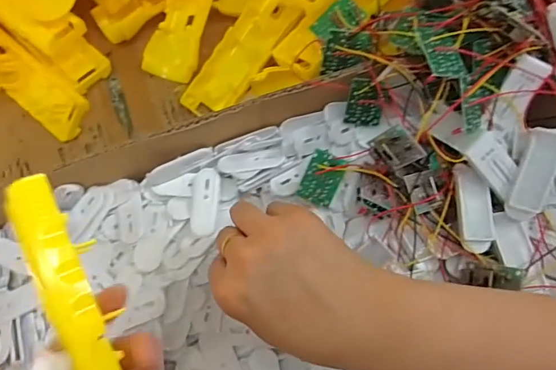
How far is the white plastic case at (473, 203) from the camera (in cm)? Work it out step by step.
Opposite edges: (468, 165), (477, 254)
Real size ≈ 5.8 cm
Size in the image = √((477 - 468)² + (254 - 165)²) = 89 px
Focal length ≈ 430 px
Depth = focal length × real size / size in the image = 430 × 5.8 / 89 = 28.0 cm
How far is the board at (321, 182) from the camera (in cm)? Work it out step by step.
Opposite edges: (333, 155), (309, 203)
Real size ≈ 3.7 cm
Size in the image = √((333 - 309)² + (203 - 155)²) = 54 px
Depth = focal length × real size / size in the image = 430 × 3.7 / 54 = 29.5 cm
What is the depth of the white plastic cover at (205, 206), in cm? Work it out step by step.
Opposite edges: (208, 168), (201, 237)
Real size ≈ 5.0 cm
Size in the image = √((208 - 201)² + (237 - 168)²) = 69 px
Depth = focal length × real size / size in the image = 430 × 5.0 / 69 = 31.2 cm
